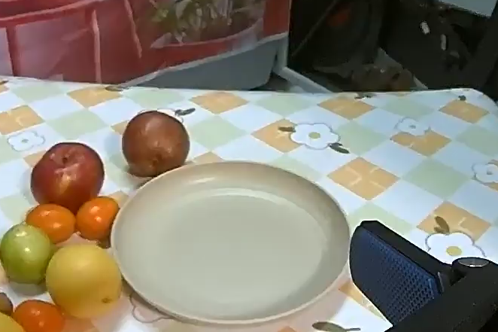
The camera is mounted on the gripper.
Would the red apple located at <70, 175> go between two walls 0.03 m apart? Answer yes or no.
no
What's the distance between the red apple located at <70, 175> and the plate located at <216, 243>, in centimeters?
approx 13.8 cm
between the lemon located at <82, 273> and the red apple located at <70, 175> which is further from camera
The red apple is more distant.
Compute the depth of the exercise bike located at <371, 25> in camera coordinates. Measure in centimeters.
That's 143.8 cm.
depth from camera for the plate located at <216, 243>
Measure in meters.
About 0.463 m.
